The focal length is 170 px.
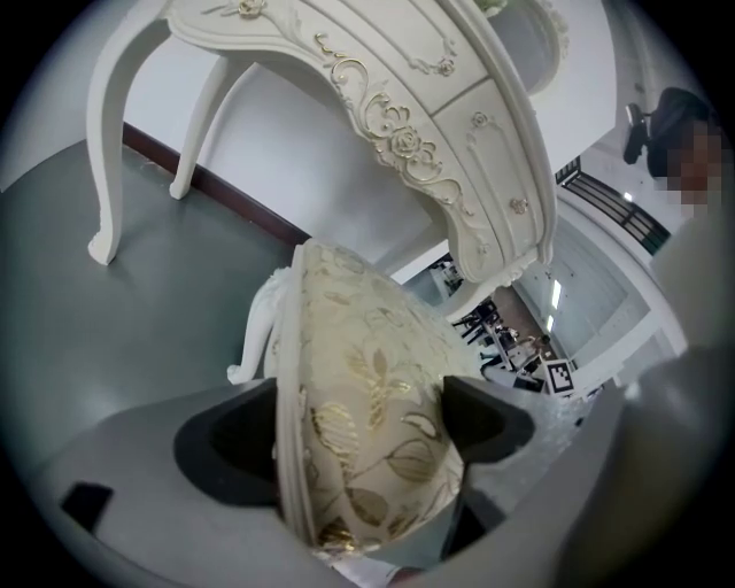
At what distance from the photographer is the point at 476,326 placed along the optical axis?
1746 millimetres

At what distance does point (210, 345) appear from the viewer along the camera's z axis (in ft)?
1.109

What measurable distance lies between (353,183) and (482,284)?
54.9 centimetres

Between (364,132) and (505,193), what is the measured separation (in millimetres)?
248

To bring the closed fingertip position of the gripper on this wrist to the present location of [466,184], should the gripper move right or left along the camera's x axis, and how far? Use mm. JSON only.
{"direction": "right", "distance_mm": 147}

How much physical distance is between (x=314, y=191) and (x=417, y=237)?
0.461m

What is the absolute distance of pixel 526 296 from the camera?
4485mm

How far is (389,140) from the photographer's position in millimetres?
172

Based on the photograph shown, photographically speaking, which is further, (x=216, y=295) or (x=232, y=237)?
(x=232, y=237)

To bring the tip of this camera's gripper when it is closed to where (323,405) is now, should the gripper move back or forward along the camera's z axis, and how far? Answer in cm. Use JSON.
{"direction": "back", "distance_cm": 4.1}

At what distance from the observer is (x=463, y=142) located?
0.580 ft

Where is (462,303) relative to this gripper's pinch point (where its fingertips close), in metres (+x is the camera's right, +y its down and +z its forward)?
(0.268, -0.021, 0.352)

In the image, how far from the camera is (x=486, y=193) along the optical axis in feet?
0.754

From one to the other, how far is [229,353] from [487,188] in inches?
25.81

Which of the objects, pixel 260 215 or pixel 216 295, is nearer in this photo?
pixel 216 295

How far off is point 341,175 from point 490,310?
195.0 centimetres

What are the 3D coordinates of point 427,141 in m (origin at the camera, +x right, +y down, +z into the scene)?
(0.079, -0.195, 0.175)

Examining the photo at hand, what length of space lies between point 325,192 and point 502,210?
1.883 feet

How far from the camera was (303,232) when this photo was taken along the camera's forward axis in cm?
70.4

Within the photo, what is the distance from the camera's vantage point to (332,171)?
538 mm

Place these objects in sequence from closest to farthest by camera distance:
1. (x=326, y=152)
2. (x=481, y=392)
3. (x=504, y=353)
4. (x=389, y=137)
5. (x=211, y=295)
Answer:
(x=481, y=392) < (x=389, y=137) < (x=211, y=295) < (x=326, y=152) < (x=504, y=353)

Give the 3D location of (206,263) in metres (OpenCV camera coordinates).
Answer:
(-0.499, -0.090, 0.423)

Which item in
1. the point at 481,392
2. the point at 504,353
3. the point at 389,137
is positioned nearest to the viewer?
the point at 481,392

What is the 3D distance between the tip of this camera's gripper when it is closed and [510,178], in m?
0.348

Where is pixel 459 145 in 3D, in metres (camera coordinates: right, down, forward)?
(0.130, -0.205, 0.180)

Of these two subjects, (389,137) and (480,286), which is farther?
(480,286)

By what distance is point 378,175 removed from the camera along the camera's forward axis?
1.827 ft
